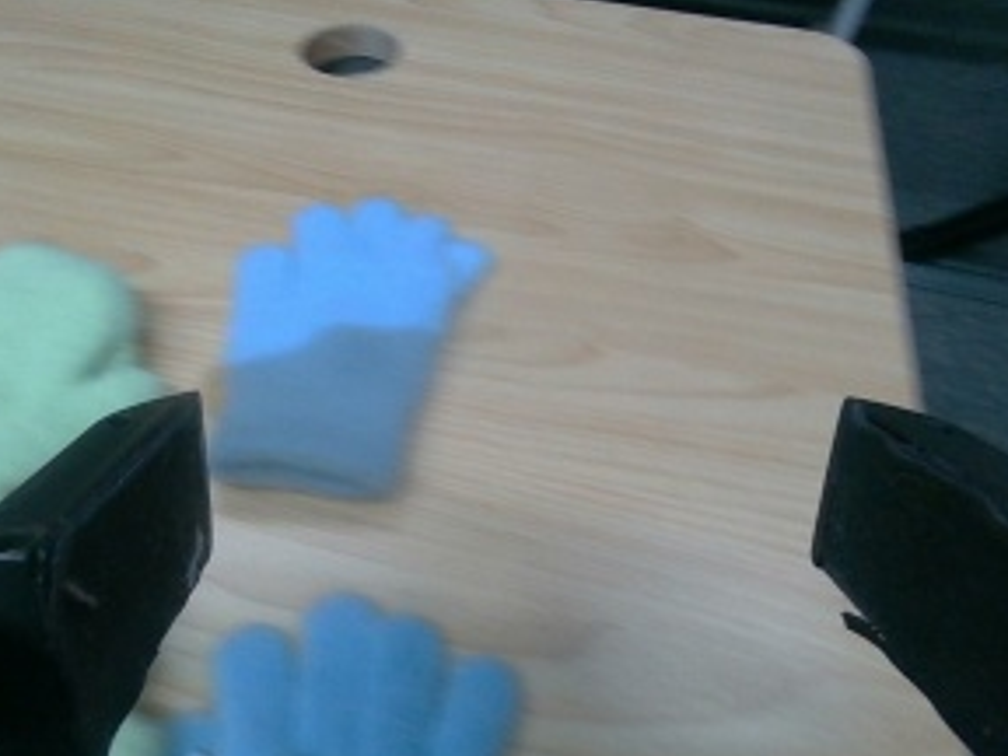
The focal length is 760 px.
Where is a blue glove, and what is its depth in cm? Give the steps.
Position in the image: (358, 729)
Edges: (218, 708), (516, 708)
Span in pixels = 516 - 218 = 298 px
Actual span: about 7.2 cm
Distance = focal length * actual span / span in pixels = 760 * 7.2 / 298 = 18.4 cm
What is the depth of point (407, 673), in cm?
18.7
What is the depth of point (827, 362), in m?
0.260
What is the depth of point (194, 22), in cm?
39.2
